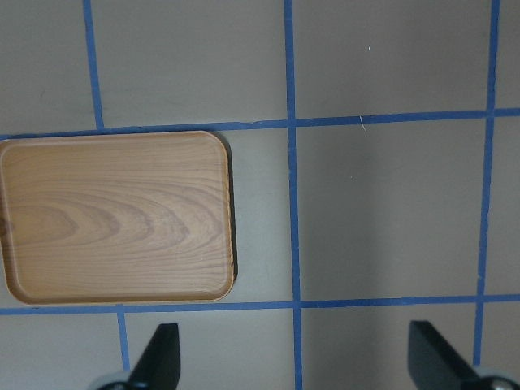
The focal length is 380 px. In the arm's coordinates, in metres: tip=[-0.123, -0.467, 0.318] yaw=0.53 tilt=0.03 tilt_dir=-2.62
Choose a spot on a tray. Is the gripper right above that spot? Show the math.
Tray: pixel (114, 215)
Going straight down, the gripper lands at: (281, 211)
Offset right in the picture ≈ -0.221 m
Offset up in the picture ≈ -0.001 m
Picture right, in the arm's axes = (cos(yaw), sin(yaw)) = (cos(0.53), sin(0.53)) = (0.863, 0.506)
Picture up, in the arm's axes = (-sin(yaw), cos(yaw)) = (-0.506, 0.863)
Move = offset right × picture right + offset up × picture up = -0.221 × (0.863, 0.506) + (-0.001) × (-0.506, 0.863) = (-0.190, -0.113) m
Goal = tip + move = (-0.123, -0.467) + (-0.190, -0.113) = (-0.313, -0.580) m
Distance to move = √((-0.190)² + (-0.113)²) = 0.221 m
Lined up (within 0.02 m)? 0.221 ≥ 0.02, so no
